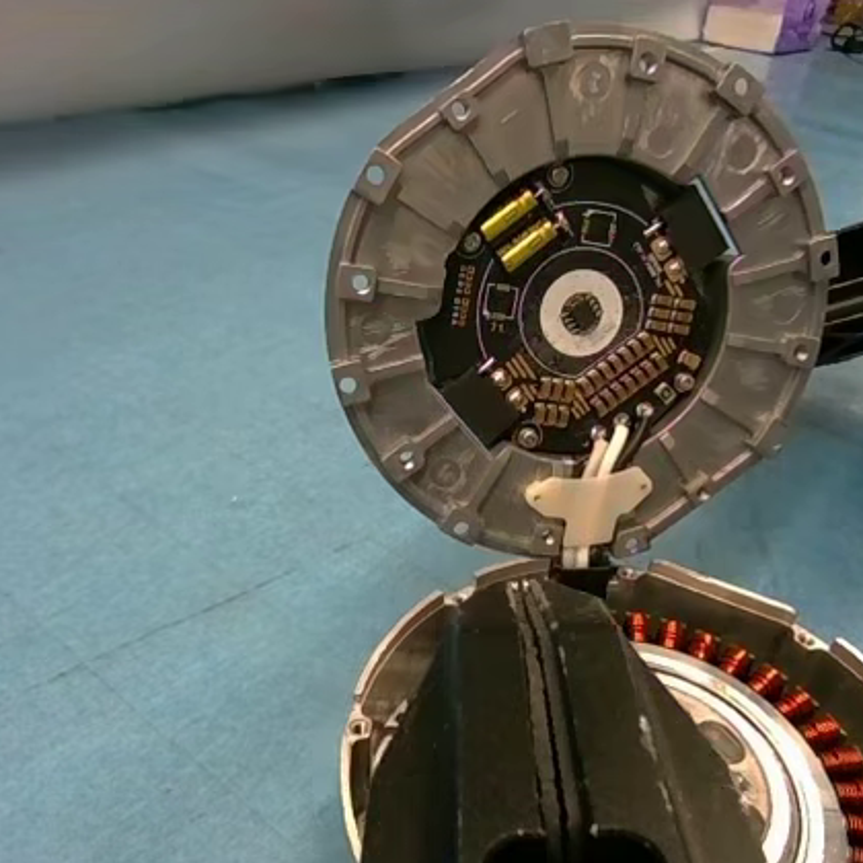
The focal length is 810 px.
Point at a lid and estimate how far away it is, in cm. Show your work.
Location: (580, 278)
Edge pixels: (368, 451), (789, 136)
Span in the image = √((789 − 368)² + (451 − 136)²) = 526 px
Real span ≈ 8.9 cm
Distance = focal length × real span / span in the image = 810 × 8.9 / 526 = 13.7 cm
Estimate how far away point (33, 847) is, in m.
0.136
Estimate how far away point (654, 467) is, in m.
0.153
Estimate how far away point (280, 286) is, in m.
0.324
